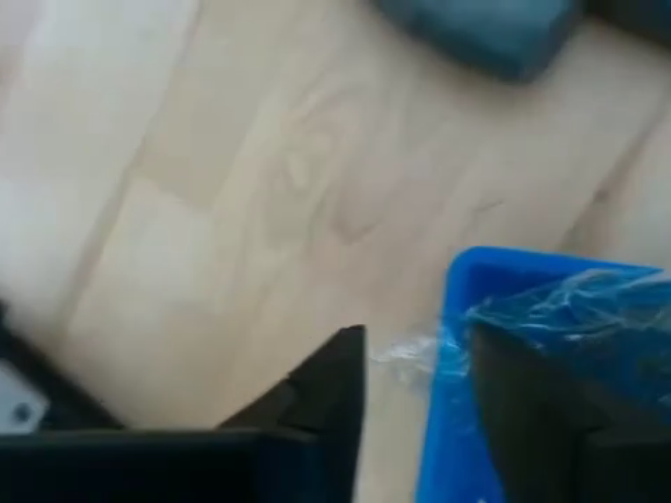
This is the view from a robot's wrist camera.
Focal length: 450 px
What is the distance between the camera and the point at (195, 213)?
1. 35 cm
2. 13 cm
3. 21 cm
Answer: 3
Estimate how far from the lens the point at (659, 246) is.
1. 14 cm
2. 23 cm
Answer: 1
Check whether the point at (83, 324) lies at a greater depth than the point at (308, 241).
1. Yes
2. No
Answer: 1
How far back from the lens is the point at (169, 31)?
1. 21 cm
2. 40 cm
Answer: 1
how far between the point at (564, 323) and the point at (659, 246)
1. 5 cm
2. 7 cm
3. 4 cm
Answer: 1
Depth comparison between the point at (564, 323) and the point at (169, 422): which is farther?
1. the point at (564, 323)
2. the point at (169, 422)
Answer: 2
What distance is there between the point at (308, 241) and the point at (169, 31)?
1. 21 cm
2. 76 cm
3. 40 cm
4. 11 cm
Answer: 4
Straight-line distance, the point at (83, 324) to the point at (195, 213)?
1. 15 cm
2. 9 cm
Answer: 2
